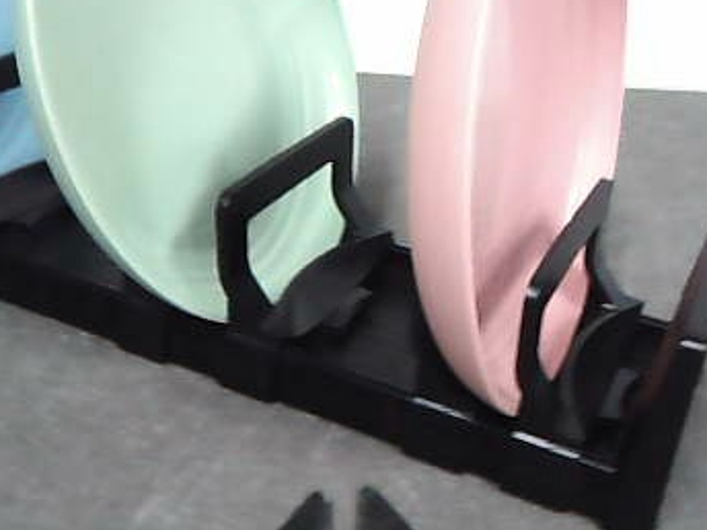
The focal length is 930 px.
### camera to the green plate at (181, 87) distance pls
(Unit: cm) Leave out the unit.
38.8

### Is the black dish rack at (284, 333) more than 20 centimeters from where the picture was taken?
Yes.

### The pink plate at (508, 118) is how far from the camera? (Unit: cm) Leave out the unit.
35.6

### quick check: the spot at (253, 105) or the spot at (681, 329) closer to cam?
spot at (681, 329)

